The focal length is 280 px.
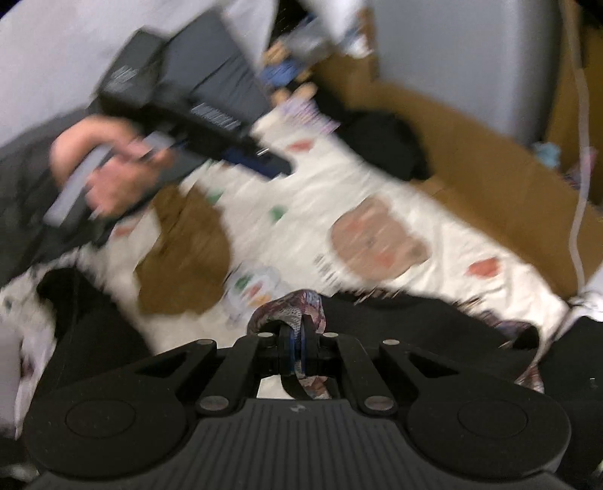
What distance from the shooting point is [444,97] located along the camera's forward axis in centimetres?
54.4

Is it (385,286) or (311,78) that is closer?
(385,286)

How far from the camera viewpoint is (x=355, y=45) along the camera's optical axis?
64.4 centimetres

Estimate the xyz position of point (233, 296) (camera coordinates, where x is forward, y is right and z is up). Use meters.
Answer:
(0.535, -0.130, -0.076)

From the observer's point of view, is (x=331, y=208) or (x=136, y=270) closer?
(x=136, y=270)

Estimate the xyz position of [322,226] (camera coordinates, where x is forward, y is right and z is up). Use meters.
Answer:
(0.612, 0.050, 0.067)

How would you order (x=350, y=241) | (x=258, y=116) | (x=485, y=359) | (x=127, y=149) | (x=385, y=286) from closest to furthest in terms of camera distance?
(x=127, y=149), (x=485, y=359), (x=385, y=286), (x=350, y=241), (x=258, y=116)

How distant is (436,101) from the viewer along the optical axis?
535 millimetres

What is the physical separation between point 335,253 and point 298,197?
0.654 feet

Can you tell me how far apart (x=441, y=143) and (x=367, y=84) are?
1.051ft

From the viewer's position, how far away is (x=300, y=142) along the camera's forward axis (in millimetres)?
755

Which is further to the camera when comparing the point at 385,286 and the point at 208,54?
the point at 208,54

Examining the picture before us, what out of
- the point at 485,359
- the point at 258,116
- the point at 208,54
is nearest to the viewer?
the point at 485,359

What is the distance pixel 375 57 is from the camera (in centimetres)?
66.5

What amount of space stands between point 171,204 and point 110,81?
526 mm

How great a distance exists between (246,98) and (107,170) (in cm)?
70.5

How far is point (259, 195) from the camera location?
0.71 metres

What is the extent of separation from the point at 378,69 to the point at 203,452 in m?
0.92

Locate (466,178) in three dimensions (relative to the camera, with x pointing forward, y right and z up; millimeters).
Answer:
(564, 396, 188)

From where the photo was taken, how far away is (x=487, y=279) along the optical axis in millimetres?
449

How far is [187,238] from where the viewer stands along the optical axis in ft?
1.87

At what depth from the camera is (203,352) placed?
0.263ft

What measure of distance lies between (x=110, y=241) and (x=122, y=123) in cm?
67.6
